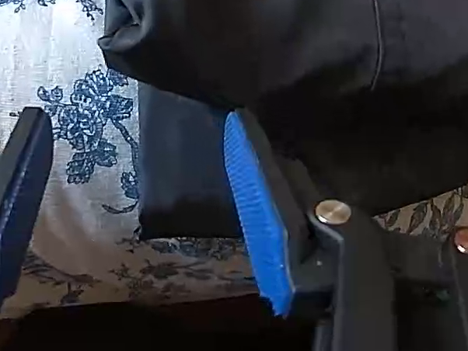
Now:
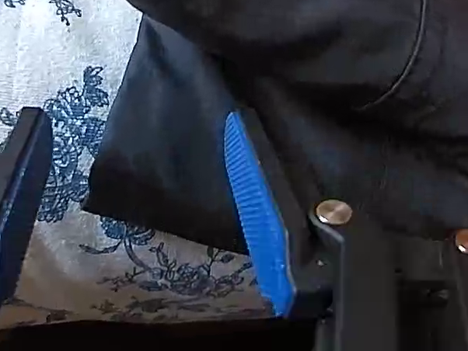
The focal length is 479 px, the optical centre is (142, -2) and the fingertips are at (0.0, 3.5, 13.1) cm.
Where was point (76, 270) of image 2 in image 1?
[99, 231]
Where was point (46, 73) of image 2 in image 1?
[75, 58]
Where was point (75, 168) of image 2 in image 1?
[101, 137]
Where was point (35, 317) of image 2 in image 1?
[50, 297]
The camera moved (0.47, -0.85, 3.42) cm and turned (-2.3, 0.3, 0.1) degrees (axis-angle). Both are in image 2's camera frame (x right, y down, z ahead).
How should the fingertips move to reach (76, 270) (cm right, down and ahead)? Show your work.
In image 1: (99, 231)
Lens distortion: too large to triangulate
Depth: about 14.7 cm
Right of the camera: about -2.3 cm
Down from the camera: about 9.6 cm
Offset = (right, down, depth) - fingertips = (-2.3, 9.6, 14.7) - (0.0, 3.5, 13.1) = (-2.3, 6.1, 1.6) cm
Between the fingers? no
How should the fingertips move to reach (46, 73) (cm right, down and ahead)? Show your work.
In image 1: (75, 58)
Lens distortion: small
Corrected for the turn = (75, 58) rotated by (2.3, -0.3, -0.1) degrees = (73, 39)
Parallax in y = 39 - 73 = -34 px
Pixels from centre = 39 - (-2) = 41 px
Depth = (focal length * move down - pixels from centre * move ahead) / parallax = (479 * (-0.85) - 41 * 3.42) / (-34) = (-407.15 - 140.22) / (-34) = -547.37 / (-34) = 16.1 cm
Right of the camera = (x - centre x) * depth / focal length = (46 - 142) * 16.1 / 479 = -3.2 cm
Down from the camera = (y - centre y) * depth / focal length = (73 - (-2)) * 16.1 / 479 = 2.5 cm
Offset = (right, down, depth) - fingertips = (-3.2, 2.5, 16.1) - (0.0, 3.5, 13.1) = (-3.2, -1.0, 3.0) cm
Between the fingers? no
